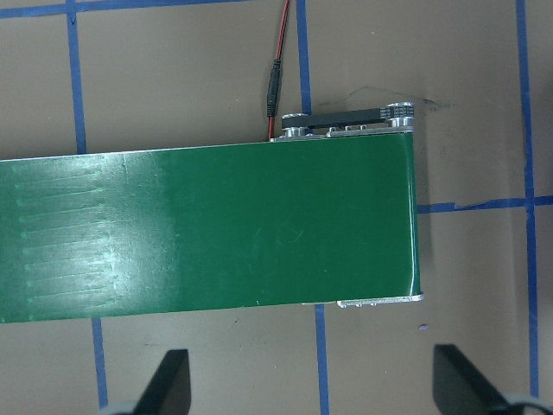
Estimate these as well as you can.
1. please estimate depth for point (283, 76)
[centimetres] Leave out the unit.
42.6
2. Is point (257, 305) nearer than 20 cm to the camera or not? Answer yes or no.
No.
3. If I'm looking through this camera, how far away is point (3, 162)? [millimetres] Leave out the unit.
363
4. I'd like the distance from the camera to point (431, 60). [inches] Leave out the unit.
16.9
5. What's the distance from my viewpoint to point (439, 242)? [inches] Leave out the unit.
17.3
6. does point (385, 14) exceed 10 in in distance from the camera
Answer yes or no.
Yes.
